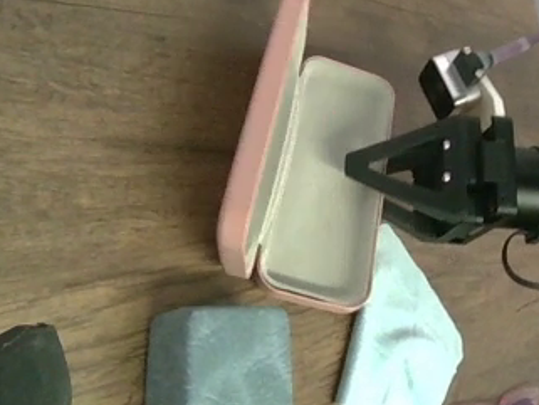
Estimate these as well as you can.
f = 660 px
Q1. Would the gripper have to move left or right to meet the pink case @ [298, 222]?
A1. left

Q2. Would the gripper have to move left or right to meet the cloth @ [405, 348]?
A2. right

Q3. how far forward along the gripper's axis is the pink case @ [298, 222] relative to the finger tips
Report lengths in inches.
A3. ~10.5 inches

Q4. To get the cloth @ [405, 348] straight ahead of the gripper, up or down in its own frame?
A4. down

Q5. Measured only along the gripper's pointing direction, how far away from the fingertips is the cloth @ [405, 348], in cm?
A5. ~28.5 centimetres

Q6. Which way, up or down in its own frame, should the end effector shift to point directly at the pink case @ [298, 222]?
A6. down

